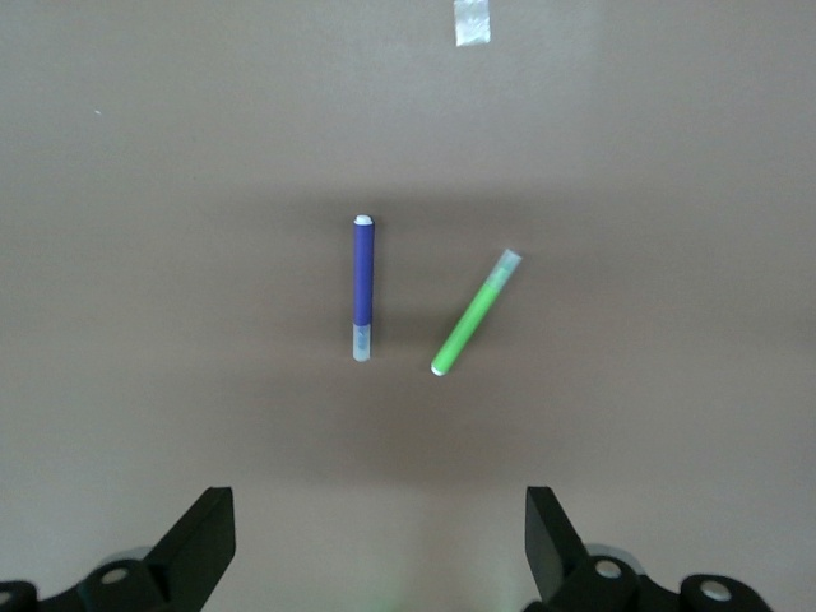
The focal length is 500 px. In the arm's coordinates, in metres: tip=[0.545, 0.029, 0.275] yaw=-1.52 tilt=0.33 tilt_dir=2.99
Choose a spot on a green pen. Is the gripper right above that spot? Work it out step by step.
Green pen: at (502, 270)
Spot straight below the gripper: (420, 252)
Offset right in the image ≈ 0.070 m
Offset up in the image ≈ -0.016 m
Image right, in the arm's axes = (cos(yaw), sin(yaw)) = (cos(-1.52), sin(-1.52)) = (0.051, -0.999)
Image up, in the arm's axes = (-sin(yaw), cos(yaw)) = (0.999, 0.051)
Move = offset right · image right + offset up · image up = 0.070 · (0.051, -0.999) + (-0.016) · (0.999, 0.051) = (-0.012, -0.071) m
Target = tip + move = (0.545, 0.029) + (-0.012, -0.071) = (0.533, -0.042) m
Distance to move = √((-0.012)² + (-0.071)²) = 0.072 m
Lined up (within 0.02 m)? 0.072 ≥ 0.02, so no
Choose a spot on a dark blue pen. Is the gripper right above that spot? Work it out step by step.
Dark blue pen: at (364, 226)
Spot straight below the gripper: (420, 252)
Offset right in the image ≈ -0.046 m
Offset up in the image ≈ 0.025 m
Image right, in the arm's axes = (cos(yaw), sin(yaw)) = (cos(-1.52), sin(-1.52)) = (0.051, -0.999)
Image up, in the arm's axes = (-sin(yaw), cos(yaw)) = (0.999, 0.051)
Move = offset right · image right + offset up · image up = -0.046 · (0.051, -0.999) + 0.025 · (0.999, 0.051) = (0.023, 0.047) m
Target = tip + move = (0.545, 0.029) + (0.023, 0.047) = (0.568, 0.076) m
Distance to move = √(0.023² + 0.047²) = 0.052 m
Lined up (within 0.02 m)? 0.052 ≥ 0.02, so no
